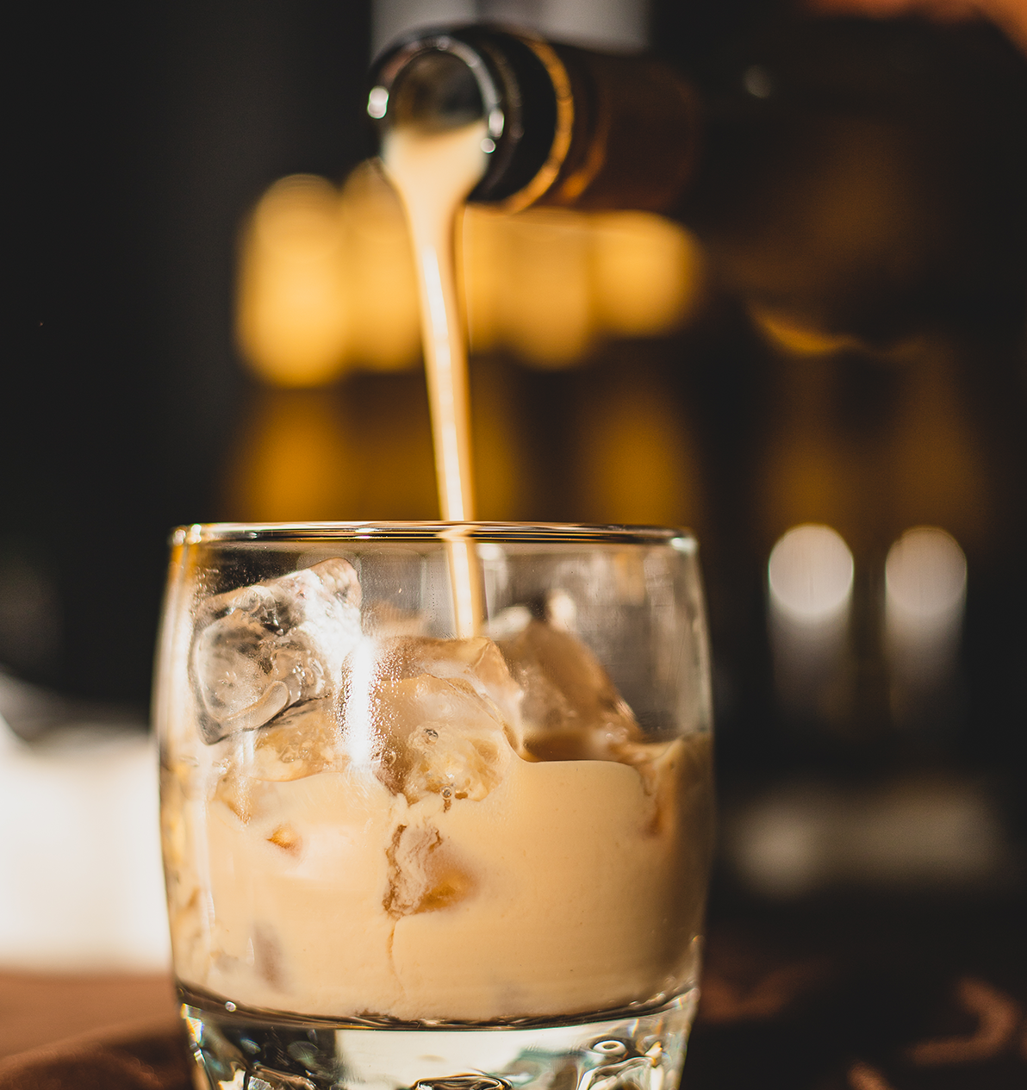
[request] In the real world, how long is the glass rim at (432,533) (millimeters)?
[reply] Best guess, 75 millimeters.
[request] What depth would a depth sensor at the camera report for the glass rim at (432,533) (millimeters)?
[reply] 281 millimeters or so.
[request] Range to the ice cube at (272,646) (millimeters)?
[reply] 283 millimeters from the camera.
